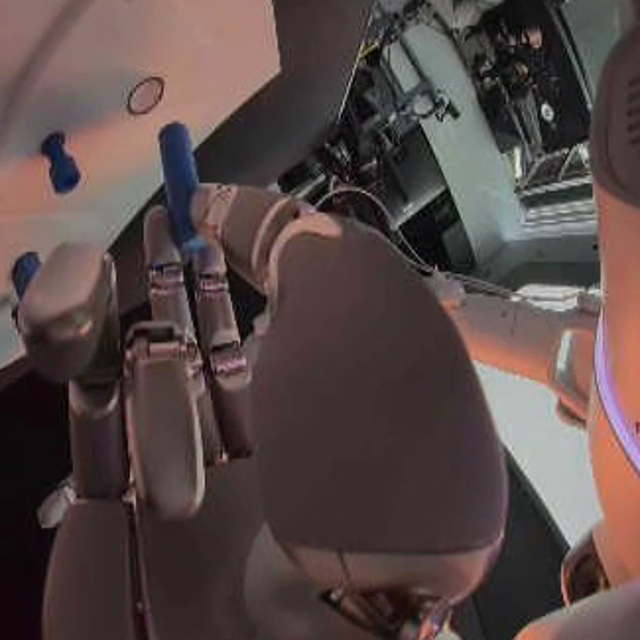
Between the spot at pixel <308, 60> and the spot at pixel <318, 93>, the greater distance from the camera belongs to the spot at pixel <318, 93>.
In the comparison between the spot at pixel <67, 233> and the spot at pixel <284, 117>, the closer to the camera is the spot at pixel <67, 233>.
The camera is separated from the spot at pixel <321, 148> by 0.57 m.
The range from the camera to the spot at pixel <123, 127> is 0.10 m.
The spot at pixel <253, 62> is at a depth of 0.15 m.
